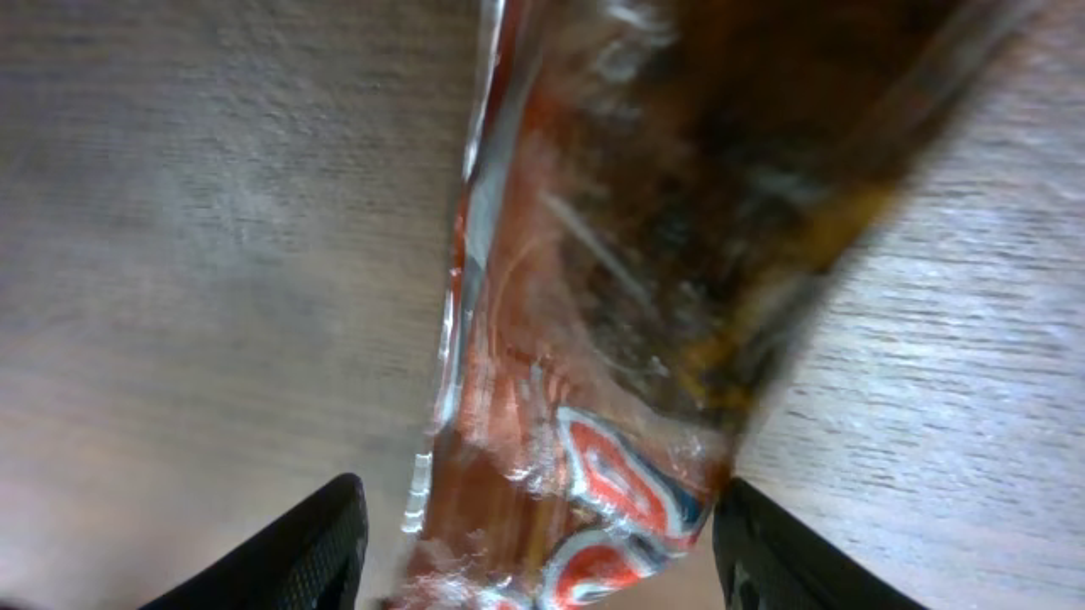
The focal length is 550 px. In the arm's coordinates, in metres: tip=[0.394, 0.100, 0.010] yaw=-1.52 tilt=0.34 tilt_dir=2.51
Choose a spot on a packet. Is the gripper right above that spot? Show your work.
Packet: pixel (702, 129)
Spot straight below the gripper: (544, 472)
Gap right in the picture ≈ 0.016 m
Gap up in the picture ≈ 0.062 m
Picture right, in the arm's axes = (cos(yaw), sin(yaw)) = (cos(-1.52), sin(-1.52)) = (0.051, -0.999)
Picture up, in the arm's axes = (-sin(yaw), cos(yaw)) = (0.999, 0.051)
Move = gap right × picture right + gap up × picture up = 0.016 × (0.051, -0.999) + 0.062 × (0.999, 0.051) = (0.063, -0.013) m
Goal = tip + move = (0.394, 0.100) + (0.063, -0.013) = (0.457, 0.087) m
Distance to move = √(0.063² + (-0.013)²) = 0.064 m
Lined up (within 0.02 m)? 0.064 ≥ 0.02, so no
